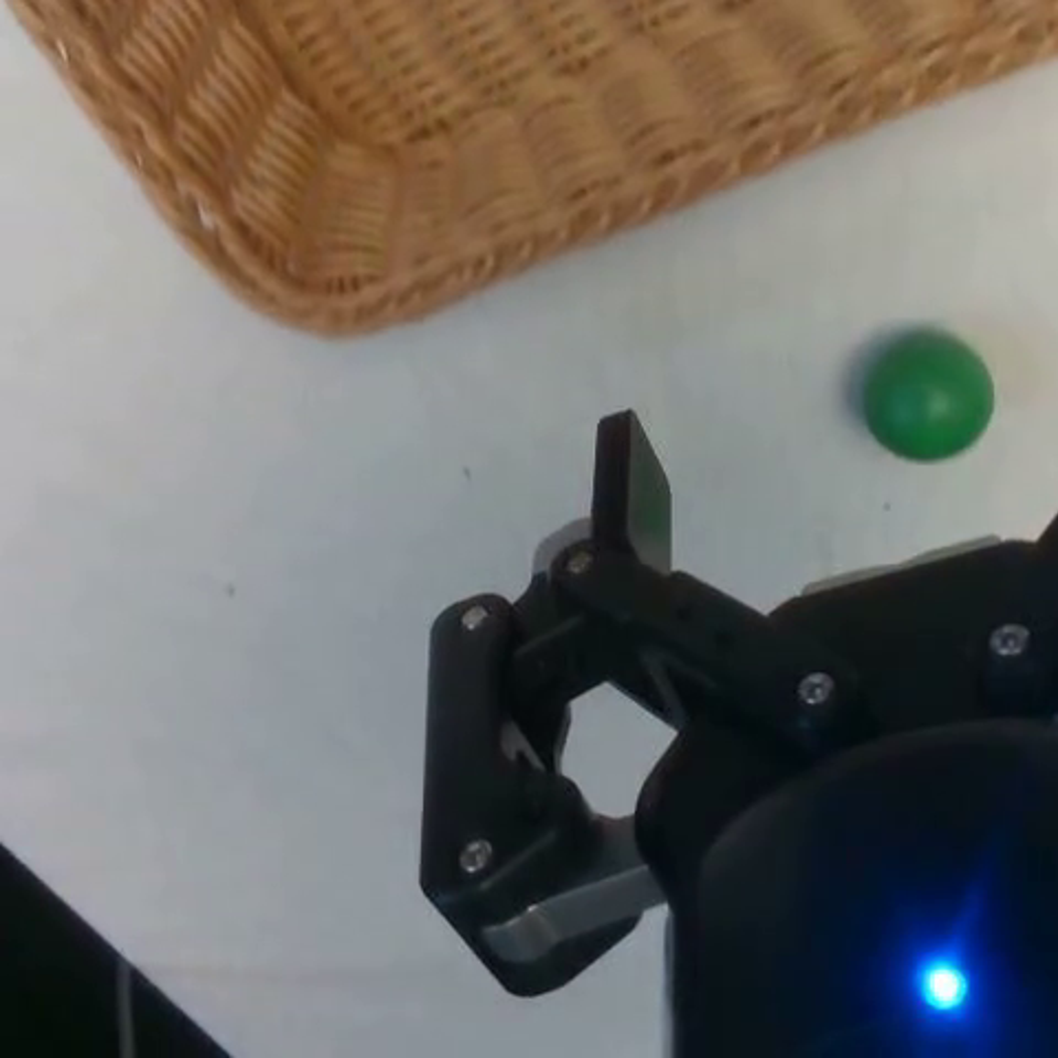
> How far off is the green ball seen at column 929, row 397 from the basket seen at column 364, row 159, in centimeters? No need to be exact. Format: JSON
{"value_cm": 19}
> What's the z-distance of the basket seen at column 364, row 159 from the camera, in centimeters? No need to be exact. Format: JSON
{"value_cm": 40}
> Compute the depth of the green ball seen at column 929, row 397 in camera coordinates. In centimeters, please. No need to be exact. Format: JSON
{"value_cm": 43}
> How wide do my fingers need to spread to hold the green ball seen at column 929, row 397, in centimeters? No need to be exact. Format: JSON
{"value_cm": 4}
